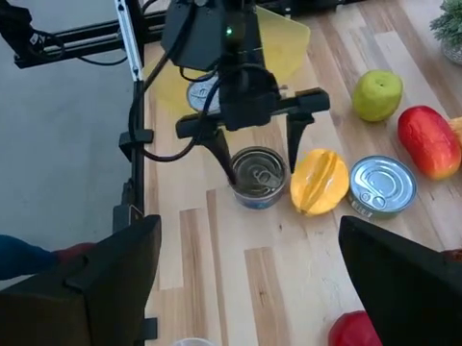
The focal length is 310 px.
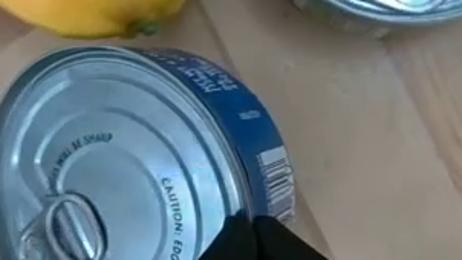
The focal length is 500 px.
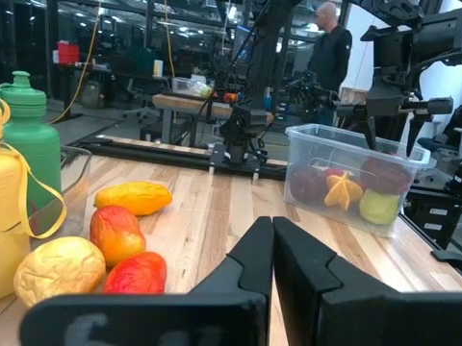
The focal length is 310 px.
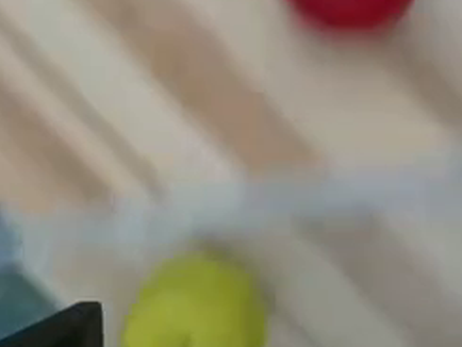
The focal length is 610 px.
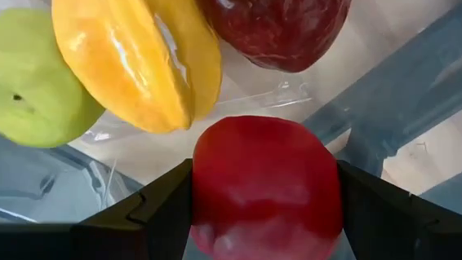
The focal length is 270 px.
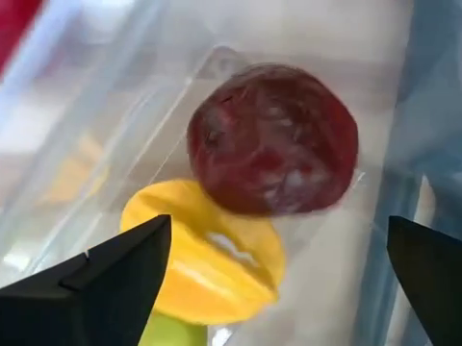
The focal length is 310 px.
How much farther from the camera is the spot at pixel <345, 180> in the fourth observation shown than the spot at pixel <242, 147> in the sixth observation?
18.5 cm

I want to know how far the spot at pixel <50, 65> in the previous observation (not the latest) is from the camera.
12.5 cm

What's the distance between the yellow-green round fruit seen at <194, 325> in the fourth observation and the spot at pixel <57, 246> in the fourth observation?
12.5 cm

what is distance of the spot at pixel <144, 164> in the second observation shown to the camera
11.9 cm

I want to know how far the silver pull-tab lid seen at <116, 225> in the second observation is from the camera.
12.4 cm

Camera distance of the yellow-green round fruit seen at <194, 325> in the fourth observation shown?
27.8 cm

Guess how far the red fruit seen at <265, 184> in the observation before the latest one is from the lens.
8.3 cm

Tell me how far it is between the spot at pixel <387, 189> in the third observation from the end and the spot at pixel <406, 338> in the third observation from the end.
8.5 cm

